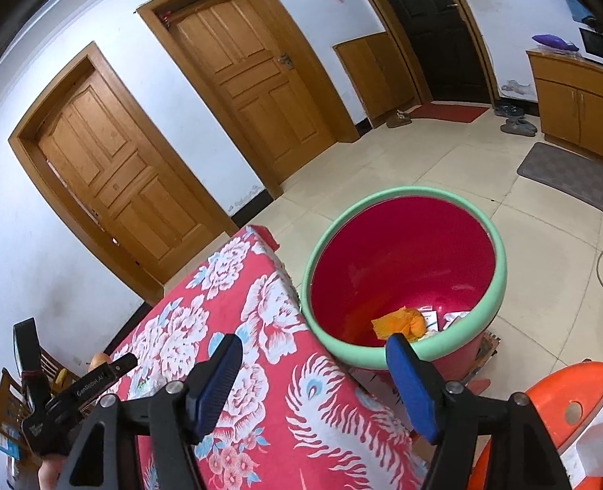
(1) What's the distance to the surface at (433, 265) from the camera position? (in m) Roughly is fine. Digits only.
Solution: 0.37
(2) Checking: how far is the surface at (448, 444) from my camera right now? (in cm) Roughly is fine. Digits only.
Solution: 4
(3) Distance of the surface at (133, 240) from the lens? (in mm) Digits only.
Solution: 1808
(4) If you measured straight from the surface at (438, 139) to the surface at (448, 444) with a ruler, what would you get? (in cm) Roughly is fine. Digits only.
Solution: 188
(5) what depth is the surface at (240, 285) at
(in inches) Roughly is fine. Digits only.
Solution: 14
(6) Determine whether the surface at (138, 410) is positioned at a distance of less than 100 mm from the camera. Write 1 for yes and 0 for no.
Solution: 1
